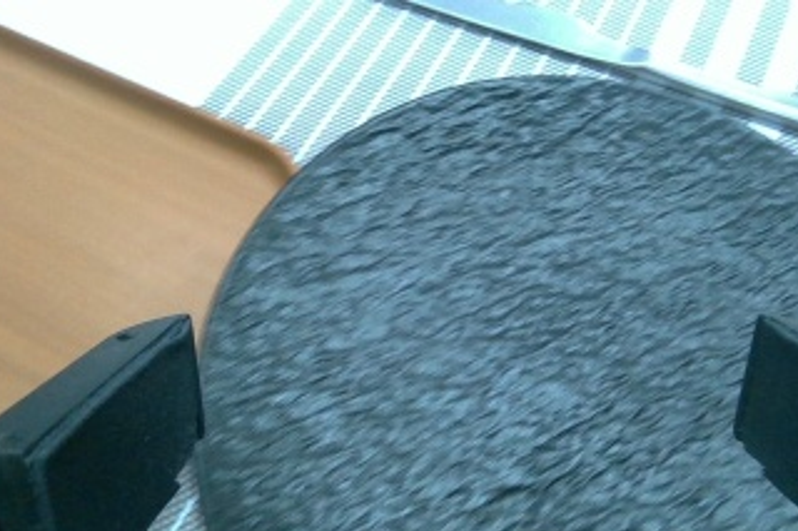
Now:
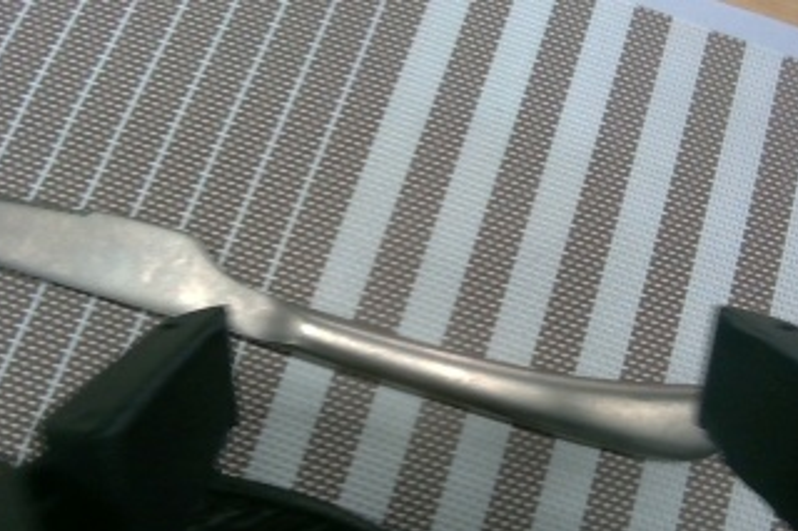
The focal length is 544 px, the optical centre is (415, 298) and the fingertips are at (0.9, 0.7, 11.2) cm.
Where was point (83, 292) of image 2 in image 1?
[512, 38]
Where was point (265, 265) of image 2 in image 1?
[623, 28]
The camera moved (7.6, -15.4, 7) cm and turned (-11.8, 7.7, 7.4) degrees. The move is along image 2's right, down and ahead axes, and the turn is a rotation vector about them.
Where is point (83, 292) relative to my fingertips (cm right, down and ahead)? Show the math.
Same point in image 1: (512, 38)
Lens distortion: small
Without the rotation = (512, 38) rotated by (11.8, -7.7, -7.4) degrees = (400, -120)
Shift in y = -120 - 292 = -412 px
Pixels from centre = -120 - 298 = -418 px
Depth = (focal length * move down - pixels from centre * move ahead) / shift = (544 * (-15.4) - (-418) * 7) / (-412) = (-8377.6 - (-2926)) / (-412) = -5451.6 / (-412) = 13.2 cm
Right of the camera = (x - centre x) * depth / focal length = (83 - 415) * 13.2 / 544 = -8.1 cm
Down from the camera = (y - centre y) * depth / focal length = (292 - 298) * 13.2 / 544 = -0.1 cm
Offset = (right, down, depth) - fingertips = (-8.1, -0.1, 13.2) - (0.9, 0.7, 11.2) = (-9.0, -0.8, 2.0) cm
Would closing now pinch that exact spot? no
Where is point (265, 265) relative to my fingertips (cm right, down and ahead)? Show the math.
Same point in image 1: (623, 28)
Lens distortion: small
Without the rotation = (623, 28) rotated by (11.8, -7.7, -7.4) degrees = (519, -138)
Shift in y = -138 - 265 = -403 px
Pixels from centre = -138 - 298 = -436 px
Depth = (focal length * move down - pixels from centre * move ahead) / shift = (544 * (-15.4) - (-436) * 7) / (-403) = (-8377.6 - (-3052)) / (-403) = -5325.6 / (-403) = 13.2 cm
Right of the camera = (x - centre x) * depth / focal length = (265 - 415) * 13.2 / 544 = -3.6 cm
Down from the camera = (y - centre y) * depth / focal length = (265 - 298) * 13.2 / 544 = -0.8 cm
Offset = (right, down, depth) - fingertips = (-3.6, -0.8, 13.2) - (0.9, 0.7, 11.2) = (-4.5, -1.5, 2.0) cm
Would closing now pinch that exact spot? no
